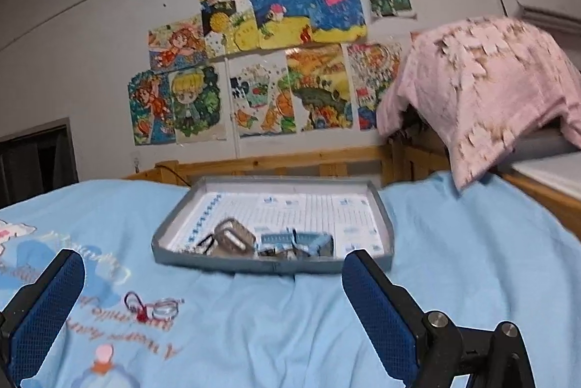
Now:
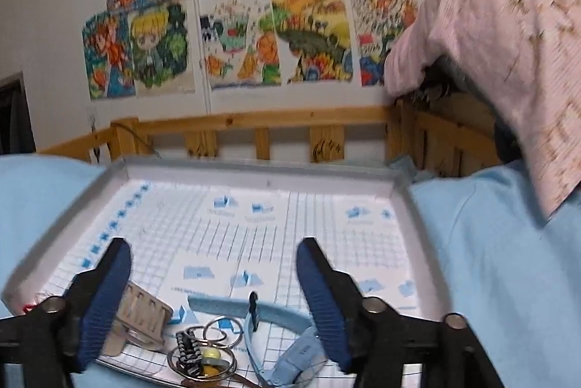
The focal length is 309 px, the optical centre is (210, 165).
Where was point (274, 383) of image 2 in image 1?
[309, 253]
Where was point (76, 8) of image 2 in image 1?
[121, 65]
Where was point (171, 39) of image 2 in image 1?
[206, 96]
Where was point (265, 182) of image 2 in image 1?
[292, 189]
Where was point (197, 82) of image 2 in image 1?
[228, 131]
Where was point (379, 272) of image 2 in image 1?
[357, 226]
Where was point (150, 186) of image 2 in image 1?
[222, 195]
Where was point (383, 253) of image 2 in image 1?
[359, 218]
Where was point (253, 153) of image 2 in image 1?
hidden
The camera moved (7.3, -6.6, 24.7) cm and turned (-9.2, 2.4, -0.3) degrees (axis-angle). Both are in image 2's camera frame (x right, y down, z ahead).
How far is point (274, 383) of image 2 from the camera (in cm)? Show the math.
Same point in image 1: (309, 253)
Lens distortion: too large to triangulate
Depth by eye ≈ 13.2 cm
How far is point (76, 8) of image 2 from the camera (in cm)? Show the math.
Same point in image 1: (121, 65)
Lens distortion: too large to triangulate
Depth by eye ≈ 115.7 cm
